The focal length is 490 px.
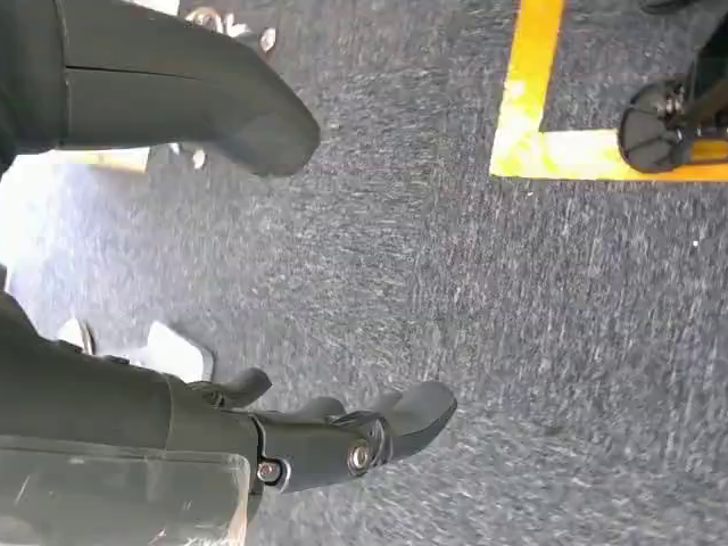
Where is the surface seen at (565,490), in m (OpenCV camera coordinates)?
(0.237, 0.258, 0.598)

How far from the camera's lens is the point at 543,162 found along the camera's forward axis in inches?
25.61

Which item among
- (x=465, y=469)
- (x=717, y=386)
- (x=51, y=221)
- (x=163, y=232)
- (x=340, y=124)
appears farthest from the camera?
(x=51, y=221)

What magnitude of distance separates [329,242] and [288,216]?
13.8 cm

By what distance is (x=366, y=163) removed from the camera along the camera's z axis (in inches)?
33.55

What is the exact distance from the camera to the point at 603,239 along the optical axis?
59.5 cm

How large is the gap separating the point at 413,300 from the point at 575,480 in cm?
31.4

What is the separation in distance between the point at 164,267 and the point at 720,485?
1236 mm

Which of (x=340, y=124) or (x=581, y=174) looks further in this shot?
(x=340, y=124)

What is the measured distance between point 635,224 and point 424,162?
1.019 feet

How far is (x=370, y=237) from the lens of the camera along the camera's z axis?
83.4cm

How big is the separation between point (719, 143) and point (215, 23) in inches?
44.84

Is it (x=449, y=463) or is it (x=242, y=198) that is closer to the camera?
(x=449, y=463)

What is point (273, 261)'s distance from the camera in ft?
3.284

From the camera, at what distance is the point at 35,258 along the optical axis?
223.1cm

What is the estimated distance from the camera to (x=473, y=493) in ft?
2.210

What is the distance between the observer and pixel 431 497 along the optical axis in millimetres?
714

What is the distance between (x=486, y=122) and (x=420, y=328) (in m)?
0.311

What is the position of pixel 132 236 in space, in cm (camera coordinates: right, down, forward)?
(-72.5, -11.6, 148.2)

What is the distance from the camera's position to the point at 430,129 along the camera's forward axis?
772 millimetres

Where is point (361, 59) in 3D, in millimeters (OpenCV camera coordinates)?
(-7, -383, 886)

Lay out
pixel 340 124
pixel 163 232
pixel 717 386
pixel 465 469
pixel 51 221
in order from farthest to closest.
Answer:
pixel 51 221
pixel 163 232
pixel 340 124
pixel 465 469
pixel 717 386

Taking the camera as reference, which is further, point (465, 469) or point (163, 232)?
point (163, 232)
